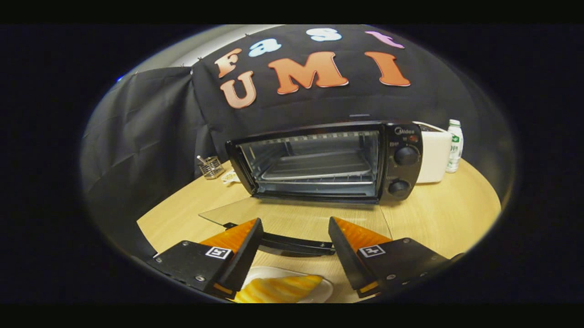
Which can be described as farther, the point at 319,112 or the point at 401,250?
the point at 319,112

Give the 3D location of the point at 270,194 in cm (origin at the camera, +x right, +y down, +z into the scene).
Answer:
(-5.8, 6.4, 33.5)

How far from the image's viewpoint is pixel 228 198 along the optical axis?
415 mm

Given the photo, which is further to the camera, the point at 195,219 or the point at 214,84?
the point at 214,84

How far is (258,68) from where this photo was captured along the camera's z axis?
2.119 ft

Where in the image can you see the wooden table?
(447,213)

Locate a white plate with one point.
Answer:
[322, 291]

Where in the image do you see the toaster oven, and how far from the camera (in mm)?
(326, 161), 358 mm

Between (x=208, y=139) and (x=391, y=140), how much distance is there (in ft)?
3.991

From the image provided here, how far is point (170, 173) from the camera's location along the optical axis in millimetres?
819

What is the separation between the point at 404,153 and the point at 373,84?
2.042 ft

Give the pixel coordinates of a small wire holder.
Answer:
(211,167)

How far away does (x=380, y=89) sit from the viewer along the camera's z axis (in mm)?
530

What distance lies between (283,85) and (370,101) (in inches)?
18.29

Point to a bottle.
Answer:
(454, 146)

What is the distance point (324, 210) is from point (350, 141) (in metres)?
0.240

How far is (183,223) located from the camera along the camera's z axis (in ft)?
1.045

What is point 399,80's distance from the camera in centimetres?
45.3

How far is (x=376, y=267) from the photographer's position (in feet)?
0.174

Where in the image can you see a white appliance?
(433, 154)

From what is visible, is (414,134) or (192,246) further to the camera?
(414,134)

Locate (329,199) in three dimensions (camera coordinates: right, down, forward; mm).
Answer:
(65, 66, 279)

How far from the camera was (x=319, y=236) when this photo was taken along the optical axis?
22.9 cm
